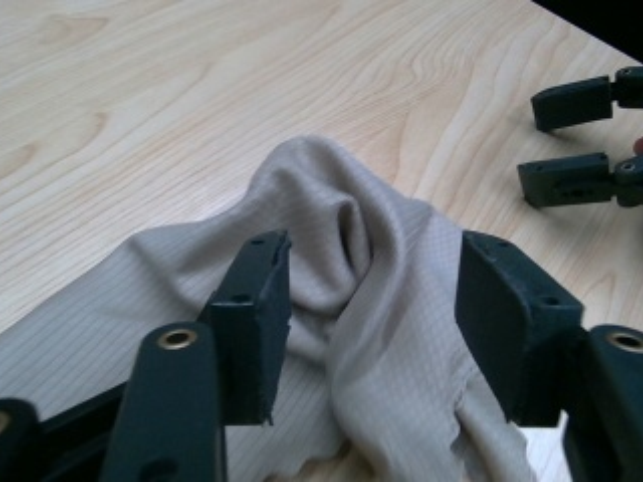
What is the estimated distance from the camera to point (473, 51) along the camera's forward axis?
0.983 feet

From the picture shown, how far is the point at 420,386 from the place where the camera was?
4.89 inches

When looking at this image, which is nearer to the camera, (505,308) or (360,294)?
(505,308)

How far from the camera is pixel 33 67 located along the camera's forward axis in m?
0.214

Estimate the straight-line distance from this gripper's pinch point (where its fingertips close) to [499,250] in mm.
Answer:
34

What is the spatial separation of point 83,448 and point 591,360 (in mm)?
75

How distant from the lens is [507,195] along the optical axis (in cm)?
22.6

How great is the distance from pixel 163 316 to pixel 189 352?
99 millimetres

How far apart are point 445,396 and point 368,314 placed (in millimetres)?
35

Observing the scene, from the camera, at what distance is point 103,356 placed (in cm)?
14.7

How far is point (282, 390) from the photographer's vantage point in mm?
150

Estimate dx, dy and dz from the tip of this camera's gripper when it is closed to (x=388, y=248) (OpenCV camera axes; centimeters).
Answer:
(1.1, -0.5, 3.9)

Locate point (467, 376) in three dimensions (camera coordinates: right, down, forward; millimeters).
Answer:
(45, 42, 134)

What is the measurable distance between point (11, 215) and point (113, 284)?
50 mm

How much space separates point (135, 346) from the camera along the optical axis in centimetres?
15.0

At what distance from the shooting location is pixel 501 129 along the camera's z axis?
0.841 ft

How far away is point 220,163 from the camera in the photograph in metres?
0.202

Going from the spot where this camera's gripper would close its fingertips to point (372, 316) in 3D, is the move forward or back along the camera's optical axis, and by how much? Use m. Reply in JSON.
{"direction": "forward", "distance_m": 0.030}

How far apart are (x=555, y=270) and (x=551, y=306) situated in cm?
15.3

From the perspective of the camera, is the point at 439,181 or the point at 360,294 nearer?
the point at 360,294

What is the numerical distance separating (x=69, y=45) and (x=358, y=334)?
21.2 centimetres

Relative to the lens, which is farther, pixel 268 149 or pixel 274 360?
pixel 268 149

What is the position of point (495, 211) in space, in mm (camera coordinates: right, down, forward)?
(88, -15, 218)

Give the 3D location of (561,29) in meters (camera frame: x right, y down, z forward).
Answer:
(0.195, -0.172, 0.346)

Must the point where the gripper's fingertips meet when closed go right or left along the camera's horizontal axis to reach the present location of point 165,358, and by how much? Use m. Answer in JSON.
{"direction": "left", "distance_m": 0.035}

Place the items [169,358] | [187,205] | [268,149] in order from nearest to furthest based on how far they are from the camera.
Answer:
[169,358] → [187,205] → [268,149]

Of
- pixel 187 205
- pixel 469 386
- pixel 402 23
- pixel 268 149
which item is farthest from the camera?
pixel 402 23
